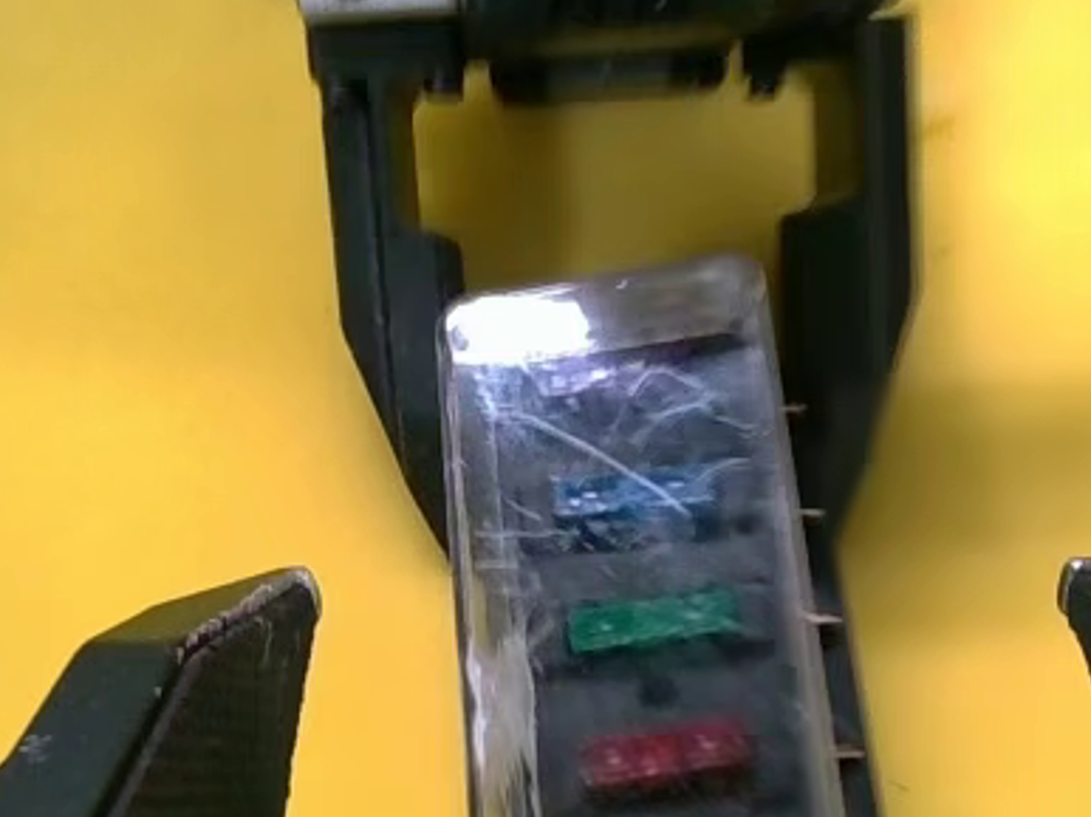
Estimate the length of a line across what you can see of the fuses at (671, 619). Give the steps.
Actual span ~ 1.9 cm
Opposite edges: (570, 634), (733, 611)
Apparent span = sqrt((733 - 570)**2 + (634 - 611)**2) = 165 px
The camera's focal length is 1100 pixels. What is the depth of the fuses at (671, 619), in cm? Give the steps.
Distance from the camera = focal length * actual span / apparent span = 1100 * 1.9 / 165 = 12.7 cm
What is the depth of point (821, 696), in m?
0.129
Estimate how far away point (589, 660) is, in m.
0.128
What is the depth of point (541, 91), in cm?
16.2
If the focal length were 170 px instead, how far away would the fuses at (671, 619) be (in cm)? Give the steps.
Distance from the camera = focal length * actual span / apparent span = 170 * 1.9 / 165 = 2.0 cm
